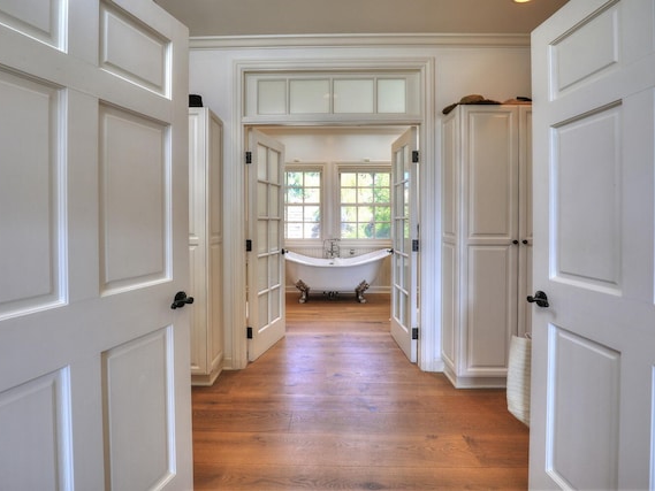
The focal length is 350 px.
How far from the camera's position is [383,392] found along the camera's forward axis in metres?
2.33

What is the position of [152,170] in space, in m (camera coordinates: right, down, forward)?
(-0.57, -0.24, 1.11)

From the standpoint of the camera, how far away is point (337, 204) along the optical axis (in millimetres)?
5718

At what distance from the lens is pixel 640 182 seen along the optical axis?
931mm

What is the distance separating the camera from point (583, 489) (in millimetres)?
1127

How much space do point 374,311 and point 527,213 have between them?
8.30ft

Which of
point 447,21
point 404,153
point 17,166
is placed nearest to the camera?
point 17,166

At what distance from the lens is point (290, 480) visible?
150 cm

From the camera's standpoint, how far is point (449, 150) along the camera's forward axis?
260 cm

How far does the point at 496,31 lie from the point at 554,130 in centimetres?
188

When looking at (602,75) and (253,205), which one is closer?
(602,75)

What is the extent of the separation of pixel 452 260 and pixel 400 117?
1.15 m

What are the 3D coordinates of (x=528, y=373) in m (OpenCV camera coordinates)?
(0.86, 0.55, 1.54)

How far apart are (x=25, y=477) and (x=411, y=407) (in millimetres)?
1882

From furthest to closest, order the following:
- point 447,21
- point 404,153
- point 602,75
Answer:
point 404,153 → point 447,21 → point 602,75

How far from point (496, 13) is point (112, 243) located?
2759 mm

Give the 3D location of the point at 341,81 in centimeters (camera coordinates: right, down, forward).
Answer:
(10, -129, 276)

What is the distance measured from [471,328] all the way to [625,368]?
4.89 feet

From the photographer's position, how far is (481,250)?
2.43m

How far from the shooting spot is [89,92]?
878mm

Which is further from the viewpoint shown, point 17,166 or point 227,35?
point 227,35

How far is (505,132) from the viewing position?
2.40m

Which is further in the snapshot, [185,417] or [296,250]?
[296,250]
